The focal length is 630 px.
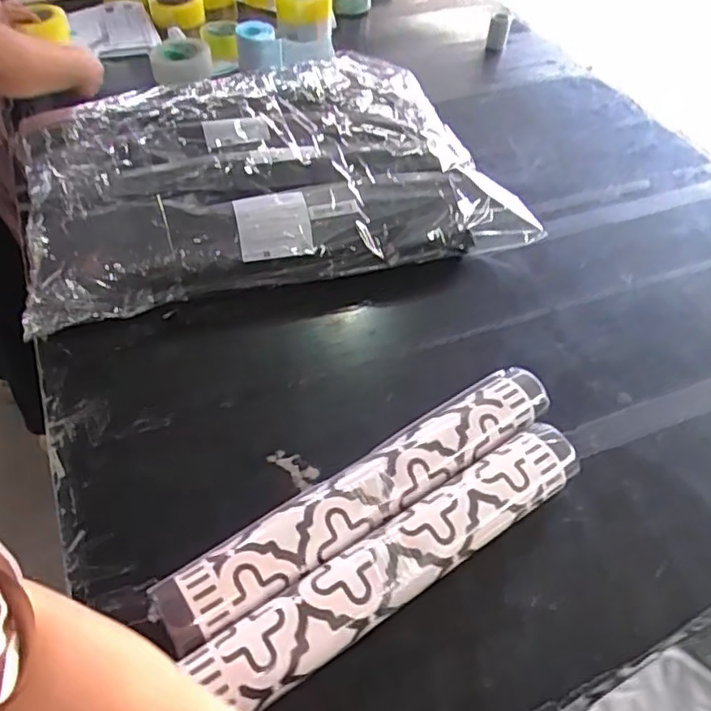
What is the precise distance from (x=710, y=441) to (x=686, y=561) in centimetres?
16.6

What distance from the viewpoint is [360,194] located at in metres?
0.89

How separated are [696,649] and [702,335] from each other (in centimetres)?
41.8

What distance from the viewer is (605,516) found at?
0.69m

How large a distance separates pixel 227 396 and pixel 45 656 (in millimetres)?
435

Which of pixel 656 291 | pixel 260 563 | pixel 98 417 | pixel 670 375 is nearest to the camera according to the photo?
pixel 260 563

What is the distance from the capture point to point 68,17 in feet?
4.01

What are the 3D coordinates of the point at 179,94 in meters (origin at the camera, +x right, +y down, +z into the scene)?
(-0.252, -0.373, 0.902)

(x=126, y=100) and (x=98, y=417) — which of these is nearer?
(x=98, y=417)

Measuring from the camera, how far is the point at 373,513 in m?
0.64

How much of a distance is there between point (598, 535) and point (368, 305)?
416 millimetres

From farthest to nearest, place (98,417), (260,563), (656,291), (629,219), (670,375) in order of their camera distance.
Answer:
(629,219) → (656,291) → (670,375) → (98,417) → (260,563)

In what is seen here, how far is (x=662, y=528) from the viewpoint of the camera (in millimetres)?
692

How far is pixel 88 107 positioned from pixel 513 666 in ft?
2.82

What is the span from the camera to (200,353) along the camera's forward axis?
821 millimetres

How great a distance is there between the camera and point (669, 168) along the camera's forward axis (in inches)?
41.58

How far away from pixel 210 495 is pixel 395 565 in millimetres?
230

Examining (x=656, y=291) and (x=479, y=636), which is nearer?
(x=479, y=636)

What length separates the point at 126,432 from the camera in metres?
0.73

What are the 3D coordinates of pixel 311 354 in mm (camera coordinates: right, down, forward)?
(-58, -1, 826)

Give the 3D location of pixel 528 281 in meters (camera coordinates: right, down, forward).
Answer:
(0.247, -0.105, 0.913)

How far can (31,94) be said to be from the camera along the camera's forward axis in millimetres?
898

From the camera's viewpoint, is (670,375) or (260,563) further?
(670,375)
